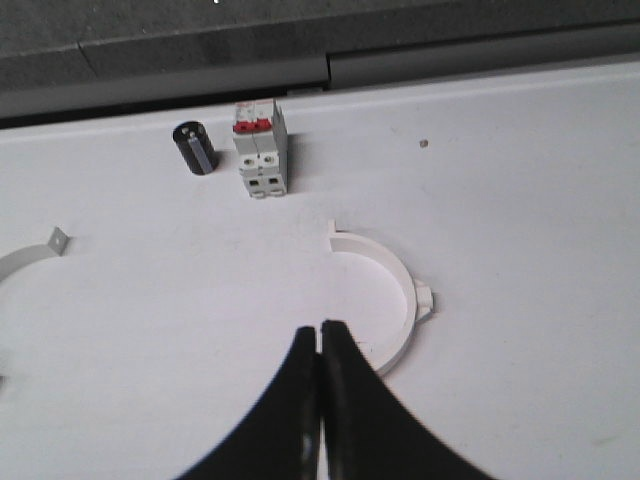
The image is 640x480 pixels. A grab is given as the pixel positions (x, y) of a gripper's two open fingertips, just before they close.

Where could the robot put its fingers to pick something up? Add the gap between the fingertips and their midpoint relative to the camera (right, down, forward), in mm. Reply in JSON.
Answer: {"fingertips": [[379, 282], [422, 267]], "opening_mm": 36, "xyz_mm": [65, 36, 383]}

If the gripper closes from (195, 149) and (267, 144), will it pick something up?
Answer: No

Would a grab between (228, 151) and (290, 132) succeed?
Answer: Yes

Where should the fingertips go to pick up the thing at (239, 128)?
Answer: [[227, 146], [291, 139]]

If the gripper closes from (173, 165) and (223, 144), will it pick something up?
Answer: Yes

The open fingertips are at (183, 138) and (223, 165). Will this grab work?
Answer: Yes

